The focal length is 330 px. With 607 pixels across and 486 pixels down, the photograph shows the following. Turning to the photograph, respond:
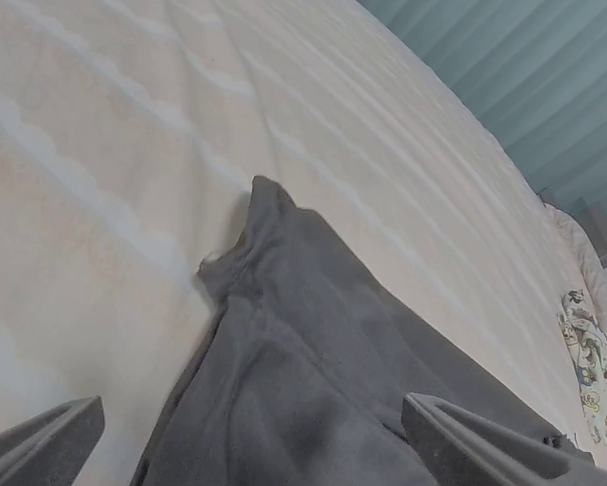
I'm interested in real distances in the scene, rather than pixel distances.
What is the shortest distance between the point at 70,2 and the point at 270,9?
299mm

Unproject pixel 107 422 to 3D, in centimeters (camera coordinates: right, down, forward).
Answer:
(-6.8, 6.5, 9.4)

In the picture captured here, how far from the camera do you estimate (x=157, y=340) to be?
0.398 feet

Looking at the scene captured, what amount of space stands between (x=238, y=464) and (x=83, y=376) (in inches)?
2.68

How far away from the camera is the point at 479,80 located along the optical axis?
1333 millimetres

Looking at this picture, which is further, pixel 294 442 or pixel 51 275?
pixel 294 442

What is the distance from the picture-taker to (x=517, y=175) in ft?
3.665

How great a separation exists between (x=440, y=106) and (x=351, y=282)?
0.748m

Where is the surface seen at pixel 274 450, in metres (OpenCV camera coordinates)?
(-0.010, 0.085, 0.120)

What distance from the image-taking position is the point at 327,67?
0.394 meters

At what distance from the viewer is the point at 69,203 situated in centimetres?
12.1

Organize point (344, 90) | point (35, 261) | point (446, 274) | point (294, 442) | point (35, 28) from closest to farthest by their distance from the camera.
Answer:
point (35, 261)
point (294, 442)
point (35, 28)
point (446, 274)
point (344, 90)

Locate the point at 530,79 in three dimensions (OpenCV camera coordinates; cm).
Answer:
(105.1, -72.7, 125.1)

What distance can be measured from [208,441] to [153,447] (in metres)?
0.021

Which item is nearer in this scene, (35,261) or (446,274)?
(35,261)

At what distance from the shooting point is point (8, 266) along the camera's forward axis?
0.094 metres

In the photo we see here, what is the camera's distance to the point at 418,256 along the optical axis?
0.291m

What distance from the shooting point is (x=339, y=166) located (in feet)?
0.911

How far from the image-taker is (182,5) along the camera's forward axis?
267 millimetres

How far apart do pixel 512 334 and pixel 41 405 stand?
0.453 m

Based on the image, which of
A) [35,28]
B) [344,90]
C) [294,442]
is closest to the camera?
[294,442]

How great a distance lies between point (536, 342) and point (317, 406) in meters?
0.443

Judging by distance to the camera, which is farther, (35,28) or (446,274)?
(446,274)
